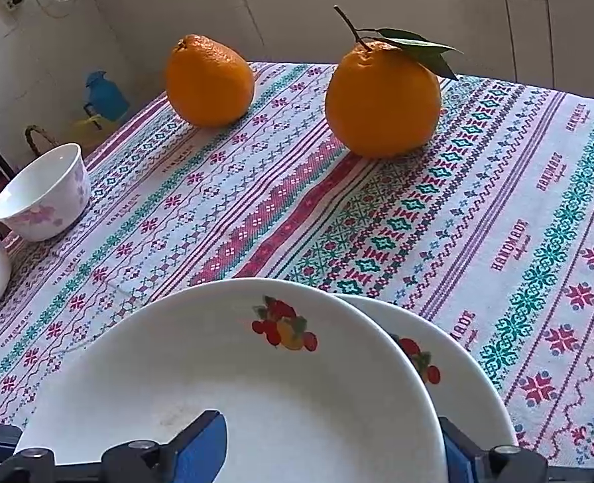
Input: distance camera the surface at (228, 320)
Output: It's roughly 18 centimeters from the lens.
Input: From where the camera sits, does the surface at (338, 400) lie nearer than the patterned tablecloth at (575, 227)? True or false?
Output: True
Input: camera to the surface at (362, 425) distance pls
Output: I'd say 14 centimeters.
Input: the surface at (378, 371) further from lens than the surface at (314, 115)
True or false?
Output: False
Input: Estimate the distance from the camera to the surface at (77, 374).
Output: About 17 centimeters from the camera.
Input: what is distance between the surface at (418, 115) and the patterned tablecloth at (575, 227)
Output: I'd say 12 centimeters.
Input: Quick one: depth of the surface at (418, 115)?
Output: I'd say 30 centimeters.
